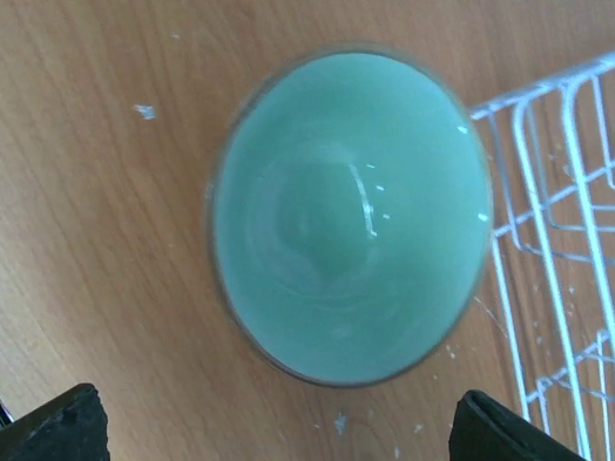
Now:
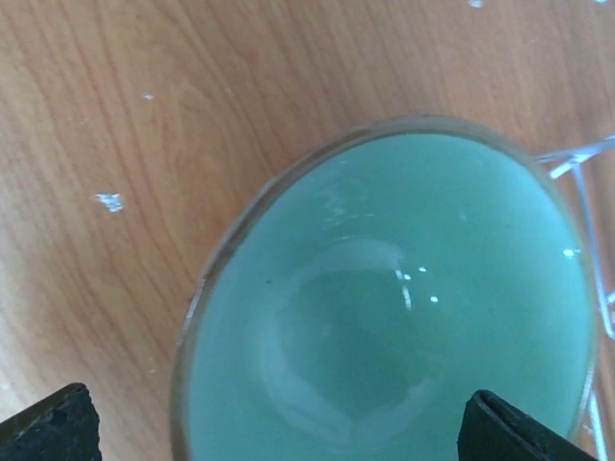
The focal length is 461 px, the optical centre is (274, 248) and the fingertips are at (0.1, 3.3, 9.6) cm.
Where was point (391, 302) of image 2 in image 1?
[349, 189]
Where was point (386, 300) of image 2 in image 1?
[345, 188]
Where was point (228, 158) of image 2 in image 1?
[231, 88]
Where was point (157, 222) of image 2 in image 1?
[178, 130]
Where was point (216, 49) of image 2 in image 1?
[226, 7]
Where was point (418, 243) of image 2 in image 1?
[367, 144]
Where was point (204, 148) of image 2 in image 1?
[214, 78]
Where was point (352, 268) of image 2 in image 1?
[319, 161]
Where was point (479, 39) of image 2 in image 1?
[421, 17]
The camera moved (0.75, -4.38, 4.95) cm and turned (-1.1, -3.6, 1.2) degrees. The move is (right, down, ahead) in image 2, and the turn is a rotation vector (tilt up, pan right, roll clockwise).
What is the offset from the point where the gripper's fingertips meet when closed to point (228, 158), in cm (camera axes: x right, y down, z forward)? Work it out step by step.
Same point in image 1: (231, 88)
Lens distortion: small
Corrected for the turn = (231, 88) rotated by (1.1, 3.6, -1.2) degrees = (256, 79)
Disparity in y = 79 - 158 = -79 px
Pixels from centre = 79 - 248 = -169 px
Depth = (focal length * move down - pixels from centre * move ahead) / disparity = (461 * (-4.38) - (-169) * 4.95) / (-79) = (-2019.18 - (-836.55)) / (-79) = -1182.63 / (-79) = 15.0 cm
Right of the camera = (x - centre x) * depth / focal length = (228 - 274) * 15.0 / 461 = -1.5 cm
Down from the camera = (y - centre y) * depth / focal length = (158 - 248) * 15.0 / 461 = -2.9 cm
Offset = (right, down, depth) - fingertips = (-1.5, -2.9, 15.0) - (0.1, 3.3, 9.6) = (-1.6, -6.2, 5.4) cm
Between the fingers? no
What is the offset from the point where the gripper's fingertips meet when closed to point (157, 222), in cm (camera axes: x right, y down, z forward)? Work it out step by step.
Same point in image 1: (178, 130)
Lens distortion: small
Corrected for the turn = (178, 130) rotated by (1.1, 3.6, -1.2) degrees = (205, 124)
Disparity in y = 124 - 222 = -98 px
Pixels from centre = 124 - 248 = -124 px
Depth = (focal length * move down - pixels from centre * move ahead) / disparity = (461 * (-4.38) - (-124) * 4.95) / (-98) = (-2019.18 - (-613.8)) / (-98) = -1405.38 / (-98) = 14.3 cm
Right of the camera = (x - centre x) * depth / focal length = (157 - 274) * 14.3 / 461 = -3.6 cm
Down from the camera = (y - centre y) * depth / focal length = (222 - 248) * 14.3 / 461 = -0.8 cm
Offset = (right, down, depth) - fingertips = (-3.6, -0.8, 14.3) - (0.1, 3.3, 9.6) = (-3.7, -4.1, 4.7) cm
Between the fingers? no
